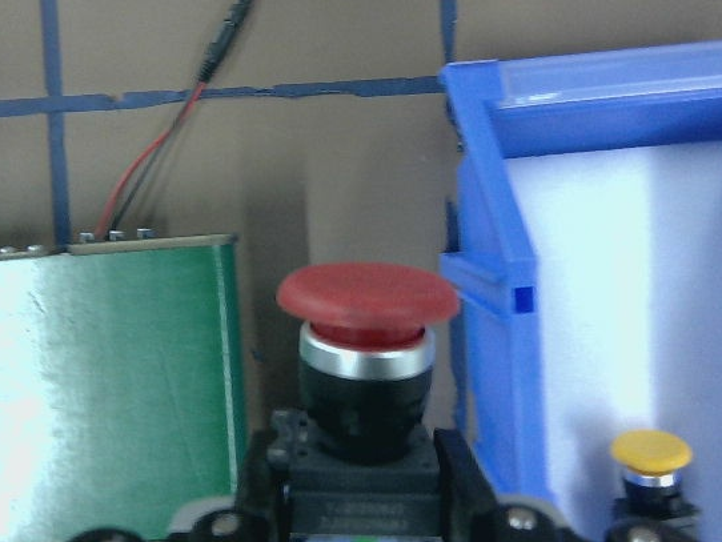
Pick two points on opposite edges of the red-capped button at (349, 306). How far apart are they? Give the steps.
Real size ≈ 4.1 cm
Edges: (281, 306), (457, 306)
Size in pixels = 457 − 281 = 176 px
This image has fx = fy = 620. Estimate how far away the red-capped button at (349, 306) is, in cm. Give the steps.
Distance from the camera = focal length × real size / size in pixels = 620 × 4.1 / 176 = 14.4 cm
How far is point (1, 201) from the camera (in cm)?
37.7
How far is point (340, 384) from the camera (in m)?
0.14
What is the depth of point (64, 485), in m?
0.32
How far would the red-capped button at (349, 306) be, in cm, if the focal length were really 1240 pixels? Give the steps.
Distance from the camera = focal length × real size / size in pixels = 1240 × 4.1 / 176 = 28.9 cm
